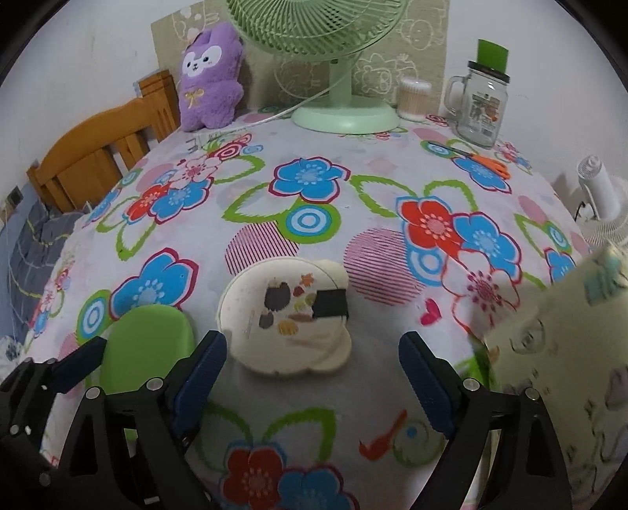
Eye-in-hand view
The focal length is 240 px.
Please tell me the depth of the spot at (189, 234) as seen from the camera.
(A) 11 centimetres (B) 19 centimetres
(B) 19 centimetres
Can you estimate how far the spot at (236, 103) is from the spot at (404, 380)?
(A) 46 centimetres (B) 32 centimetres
(A) 46 centimetres
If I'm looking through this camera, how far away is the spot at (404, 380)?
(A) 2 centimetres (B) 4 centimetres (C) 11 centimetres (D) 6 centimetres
(C) 11 centimetres
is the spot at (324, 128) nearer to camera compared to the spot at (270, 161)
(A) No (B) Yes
(A) No
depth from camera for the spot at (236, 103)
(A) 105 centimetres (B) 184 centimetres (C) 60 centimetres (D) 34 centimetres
(D) 34 centimetres
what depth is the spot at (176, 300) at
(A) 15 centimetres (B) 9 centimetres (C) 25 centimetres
(A) 15 centimetres
